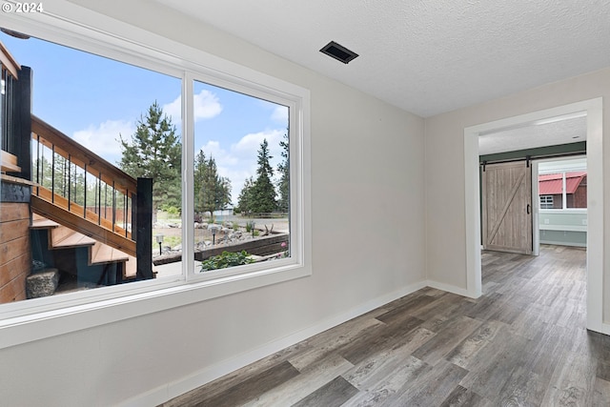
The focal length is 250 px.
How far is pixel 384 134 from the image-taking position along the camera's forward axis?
119 inches

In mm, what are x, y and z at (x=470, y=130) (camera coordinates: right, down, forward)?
(2129, -945, 3174)

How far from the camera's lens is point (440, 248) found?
3504mm

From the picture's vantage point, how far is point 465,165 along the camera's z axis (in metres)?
3.20

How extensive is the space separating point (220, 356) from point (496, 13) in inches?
118

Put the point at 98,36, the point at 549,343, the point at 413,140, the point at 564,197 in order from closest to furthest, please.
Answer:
the point at 98,36 → the point at 549,343 → the point at 413,140 → the point at 564,197

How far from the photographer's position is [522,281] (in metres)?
3.81

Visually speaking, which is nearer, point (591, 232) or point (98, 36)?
point (98, 36)

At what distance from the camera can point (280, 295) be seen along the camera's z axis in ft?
6.89

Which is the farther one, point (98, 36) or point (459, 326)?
point (459, 326)

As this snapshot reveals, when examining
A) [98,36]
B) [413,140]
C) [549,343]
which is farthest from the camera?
[413,140]

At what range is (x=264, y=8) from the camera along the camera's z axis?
1.58m

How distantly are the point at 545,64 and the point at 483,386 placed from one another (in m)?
2.73

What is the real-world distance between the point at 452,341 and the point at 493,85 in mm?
2619

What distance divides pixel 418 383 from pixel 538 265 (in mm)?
4767

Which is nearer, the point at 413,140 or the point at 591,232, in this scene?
the point at 591,232

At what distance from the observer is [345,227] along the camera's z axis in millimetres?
2596

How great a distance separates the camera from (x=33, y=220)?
1.33 metres

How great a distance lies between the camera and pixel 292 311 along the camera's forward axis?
85.6 inches

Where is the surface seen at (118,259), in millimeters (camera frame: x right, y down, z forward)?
(-1176, 355, 1557)

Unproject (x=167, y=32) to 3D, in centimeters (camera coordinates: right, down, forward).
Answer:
(-88, -109, 158)

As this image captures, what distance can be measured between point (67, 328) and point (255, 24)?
2140mm

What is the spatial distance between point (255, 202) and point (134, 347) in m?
1.24
